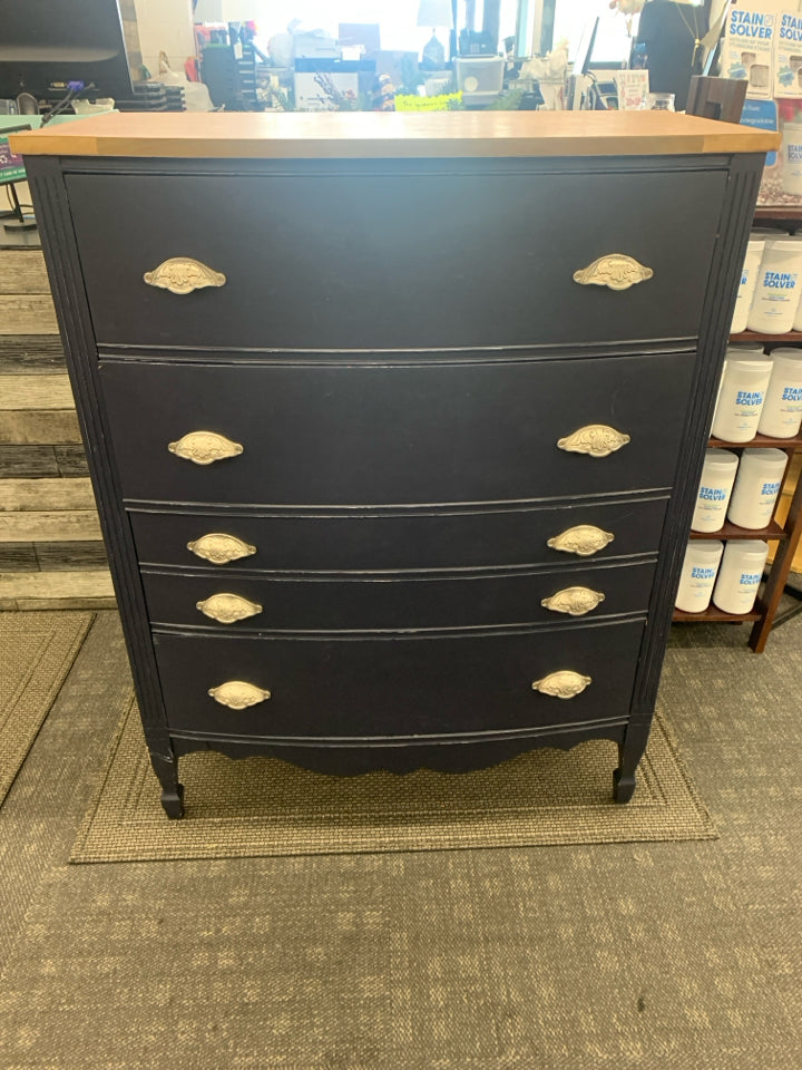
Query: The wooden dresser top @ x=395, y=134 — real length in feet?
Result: 3 feet
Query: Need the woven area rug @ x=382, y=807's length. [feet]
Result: 3 feet
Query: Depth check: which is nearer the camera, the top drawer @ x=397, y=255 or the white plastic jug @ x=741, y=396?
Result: The top drawer
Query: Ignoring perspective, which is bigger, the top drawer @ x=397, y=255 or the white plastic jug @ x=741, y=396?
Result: The top drawer
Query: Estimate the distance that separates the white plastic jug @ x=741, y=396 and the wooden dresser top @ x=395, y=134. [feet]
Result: 3 feet
